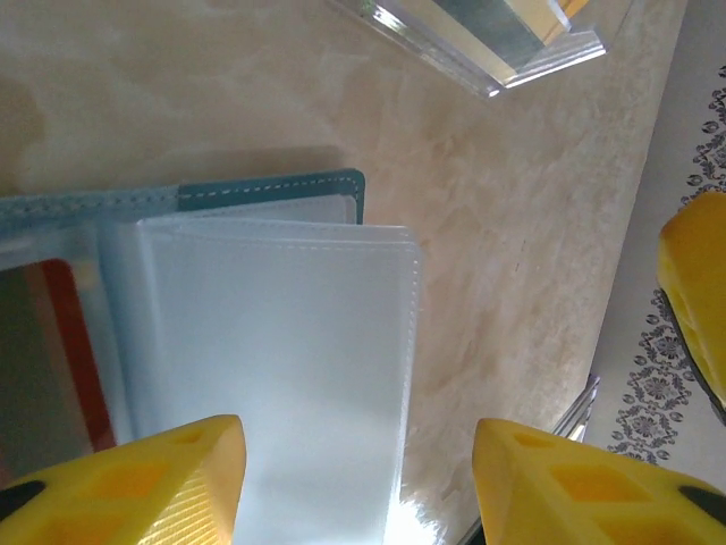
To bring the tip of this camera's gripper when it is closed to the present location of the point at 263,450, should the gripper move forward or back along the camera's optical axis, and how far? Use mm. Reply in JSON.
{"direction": "forward", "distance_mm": 25}

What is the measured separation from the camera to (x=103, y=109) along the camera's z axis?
8.7 centimetres

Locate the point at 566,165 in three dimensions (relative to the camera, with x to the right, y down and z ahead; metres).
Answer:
(0.142, -0.074, 0.297)

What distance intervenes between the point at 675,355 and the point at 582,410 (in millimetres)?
133

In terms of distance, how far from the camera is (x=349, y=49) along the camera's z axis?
0.426ft

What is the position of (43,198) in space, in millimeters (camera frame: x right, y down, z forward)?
(-58, -15, 83)

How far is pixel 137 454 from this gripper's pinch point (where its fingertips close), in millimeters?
43

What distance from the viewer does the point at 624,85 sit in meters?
0.35

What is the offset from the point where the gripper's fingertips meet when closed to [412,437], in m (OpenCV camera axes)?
(0.028, 0.049, 0.135)

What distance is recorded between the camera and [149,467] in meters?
0.07

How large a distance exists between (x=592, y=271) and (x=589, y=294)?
0.086 ft

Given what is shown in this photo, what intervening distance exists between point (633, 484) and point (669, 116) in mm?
610

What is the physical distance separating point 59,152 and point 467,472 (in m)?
0.31

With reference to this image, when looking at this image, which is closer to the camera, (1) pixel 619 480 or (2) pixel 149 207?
(1) pixel 619 480

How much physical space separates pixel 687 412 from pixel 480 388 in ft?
1.48

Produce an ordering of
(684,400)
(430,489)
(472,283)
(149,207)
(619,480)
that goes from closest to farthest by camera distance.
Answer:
(619,480) → (149,207) → (472,283) → (430,489) → (684,400)

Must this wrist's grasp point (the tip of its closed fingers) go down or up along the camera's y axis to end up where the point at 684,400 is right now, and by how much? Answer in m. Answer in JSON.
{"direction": "down", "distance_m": 0.123}

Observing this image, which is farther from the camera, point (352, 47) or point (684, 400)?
point (684, 400)

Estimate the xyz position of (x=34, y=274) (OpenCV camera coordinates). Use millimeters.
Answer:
(-55, 0, 75)

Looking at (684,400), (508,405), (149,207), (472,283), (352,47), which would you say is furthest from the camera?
(684,400)

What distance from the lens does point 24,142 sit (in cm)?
7.9

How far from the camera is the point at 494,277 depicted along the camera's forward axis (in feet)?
0.83

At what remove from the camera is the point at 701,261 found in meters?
0.12

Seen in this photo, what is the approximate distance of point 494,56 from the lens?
0.536ft

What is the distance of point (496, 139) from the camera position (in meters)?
0.21

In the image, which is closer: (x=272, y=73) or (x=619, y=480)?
(x=619, y=480)
